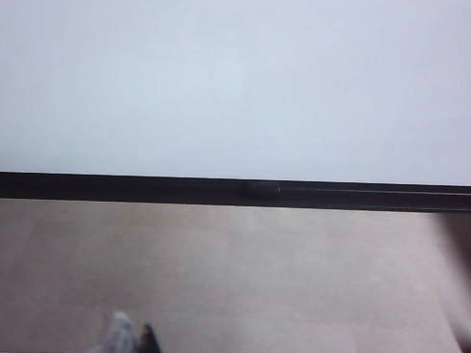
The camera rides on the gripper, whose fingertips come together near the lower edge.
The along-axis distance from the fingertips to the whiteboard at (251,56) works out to 30.8 cm.
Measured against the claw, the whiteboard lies right.
